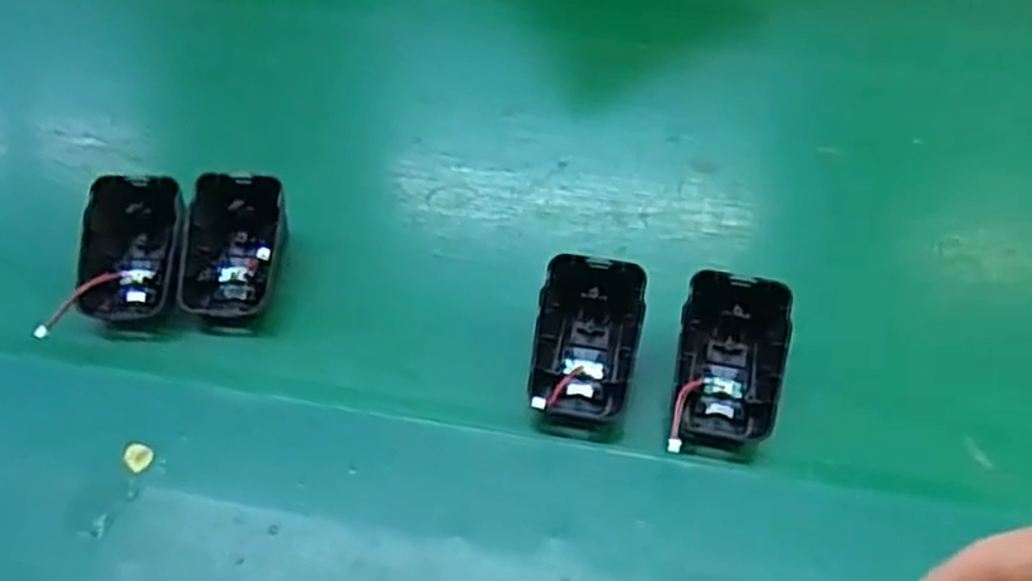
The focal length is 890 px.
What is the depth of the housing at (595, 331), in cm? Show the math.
Edges: (598, 258), (575, 428)
True size ≈ 7.5 cm
Size in pixels = √((598 − 575)² + (428 − 258)²) = 172 px
Distance = focal length × true size / size in pixels = 890 × 7.5 / 172 = 38.8 cm
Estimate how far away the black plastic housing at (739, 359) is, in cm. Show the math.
Edges: (742, 276), (721, 449)
True size ≈ 7.5 cm
Size in pixels = √((742 − 721)² + (449 − 276)²) = 174 px
Distance = focal length × true size / size in pixels = 890 × 7.5 / 174 = 38.4 cm
